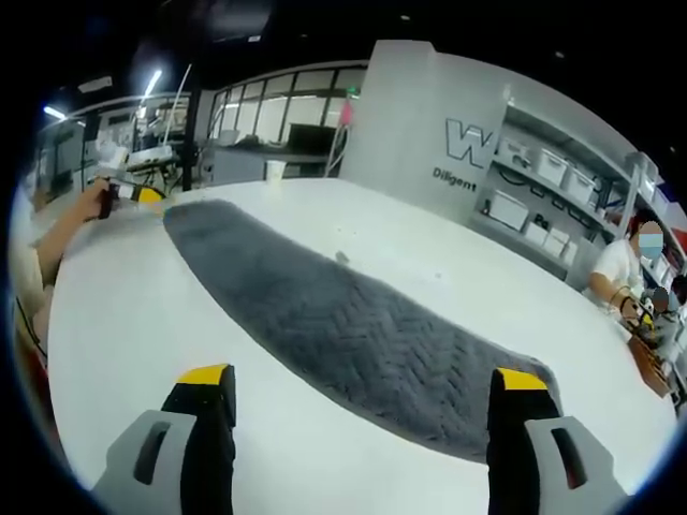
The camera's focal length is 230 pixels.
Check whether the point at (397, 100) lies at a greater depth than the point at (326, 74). No
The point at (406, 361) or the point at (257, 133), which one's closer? The point at (406, 361)
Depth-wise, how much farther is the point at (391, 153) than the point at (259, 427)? ~2.34m
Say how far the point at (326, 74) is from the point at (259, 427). ~4.61m
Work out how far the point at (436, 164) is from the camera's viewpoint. ~2.32m
